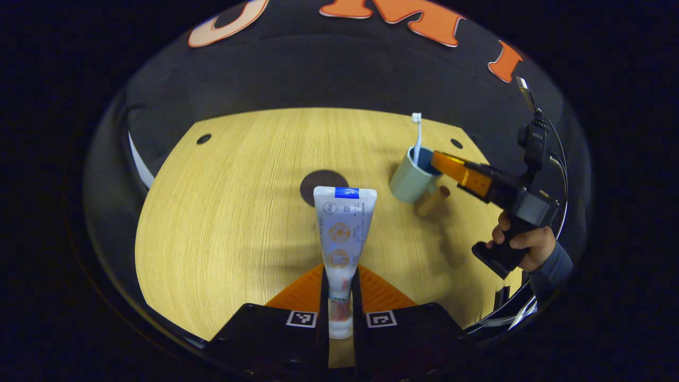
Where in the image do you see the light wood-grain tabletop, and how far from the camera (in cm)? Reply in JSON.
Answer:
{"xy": [228, 213], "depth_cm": 31.2}

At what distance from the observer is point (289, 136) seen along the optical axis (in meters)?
0.475

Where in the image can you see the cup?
(414, 178)

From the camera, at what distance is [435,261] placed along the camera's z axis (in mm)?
296

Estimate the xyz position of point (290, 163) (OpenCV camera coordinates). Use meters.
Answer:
(-0.124, -0.086, 0.412)

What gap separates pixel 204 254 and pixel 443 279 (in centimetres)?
52.5

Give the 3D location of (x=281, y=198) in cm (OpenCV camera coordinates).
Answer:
(-12.6, 1.3, 35.2)

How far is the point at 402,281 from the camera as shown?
268mm

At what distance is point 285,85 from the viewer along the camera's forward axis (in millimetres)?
487

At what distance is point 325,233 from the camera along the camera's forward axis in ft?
0.337

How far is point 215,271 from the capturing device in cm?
23.5

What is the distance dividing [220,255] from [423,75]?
900 millimetres

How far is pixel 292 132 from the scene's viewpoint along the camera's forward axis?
0.487 metres

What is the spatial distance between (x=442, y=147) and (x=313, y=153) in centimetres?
49.7

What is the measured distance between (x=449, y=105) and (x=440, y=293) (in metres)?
0.857

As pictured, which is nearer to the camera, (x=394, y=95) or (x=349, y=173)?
(x=349, y=173)

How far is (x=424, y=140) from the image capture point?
21.87 inches

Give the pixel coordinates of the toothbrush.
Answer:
[417, 148]

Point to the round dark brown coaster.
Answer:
(312, 183)

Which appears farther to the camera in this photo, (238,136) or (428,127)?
(428,127)

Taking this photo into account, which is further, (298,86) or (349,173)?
(298,86)
